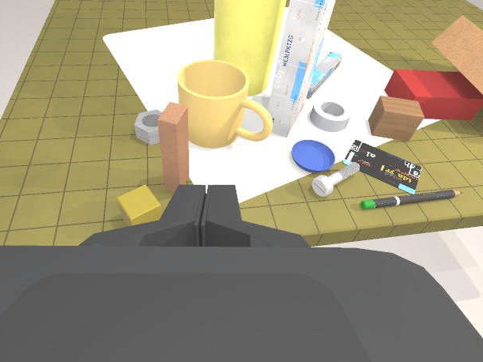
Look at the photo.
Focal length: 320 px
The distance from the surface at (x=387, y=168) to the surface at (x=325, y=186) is 10.8cm.
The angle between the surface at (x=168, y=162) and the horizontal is 90 degrees.
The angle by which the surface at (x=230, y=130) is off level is 86 degrees.
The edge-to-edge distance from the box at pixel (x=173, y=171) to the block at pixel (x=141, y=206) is 2.2cm.
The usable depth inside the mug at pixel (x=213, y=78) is 7.1cm.
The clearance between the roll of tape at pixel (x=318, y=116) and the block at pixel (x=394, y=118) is 3.2cm.
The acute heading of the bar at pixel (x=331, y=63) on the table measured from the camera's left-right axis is 58 degrees.
